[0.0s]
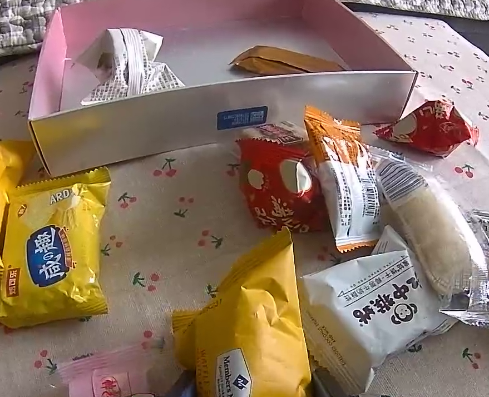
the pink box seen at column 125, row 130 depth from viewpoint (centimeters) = 24.0
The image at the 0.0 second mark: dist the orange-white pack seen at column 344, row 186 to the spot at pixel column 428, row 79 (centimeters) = 22.8
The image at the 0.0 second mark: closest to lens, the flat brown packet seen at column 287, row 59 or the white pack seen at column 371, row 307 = white pack
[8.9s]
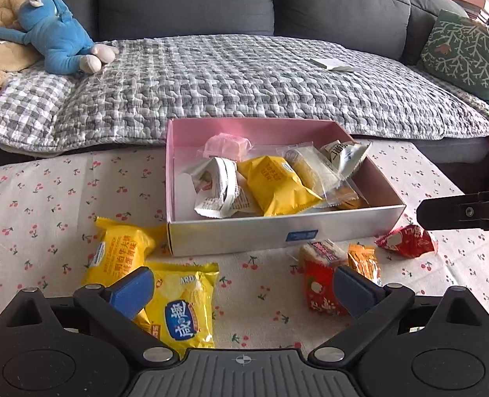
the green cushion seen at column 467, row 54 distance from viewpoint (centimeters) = 78.1
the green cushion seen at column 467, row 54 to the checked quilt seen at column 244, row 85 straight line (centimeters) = 99.6
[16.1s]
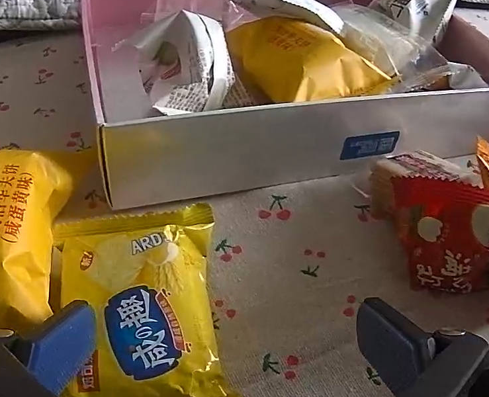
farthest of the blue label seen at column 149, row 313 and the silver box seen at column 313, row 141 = silver box
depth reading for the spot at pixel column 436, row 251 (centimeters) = 17.9
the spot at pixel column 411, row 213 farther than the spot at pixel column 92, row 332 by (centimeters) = 5.4
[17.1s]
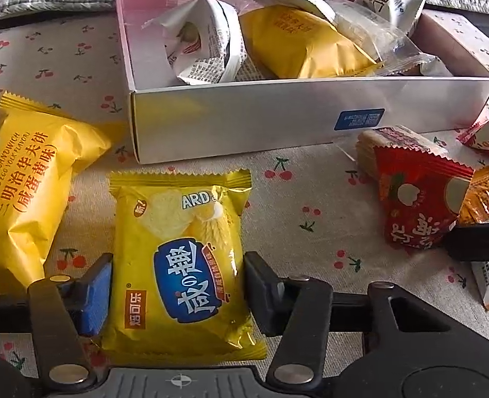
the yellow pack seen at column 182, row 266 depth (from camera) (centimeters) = 13.1
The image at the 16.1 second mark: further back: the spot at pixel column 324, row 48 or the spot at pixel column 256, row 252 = spot at pixel column 324, row 48
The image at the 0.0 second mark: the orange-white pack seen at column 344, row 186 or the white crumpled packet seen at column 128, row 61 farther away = white crumpled packet
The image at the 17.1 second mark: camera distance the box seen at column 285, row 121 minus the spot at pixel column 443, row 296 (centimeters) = 3.2
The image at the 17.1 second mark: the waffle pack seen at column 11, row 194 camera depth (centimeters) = 12.9
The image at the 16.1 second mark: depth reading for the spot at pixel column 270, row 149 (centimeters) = 22.0
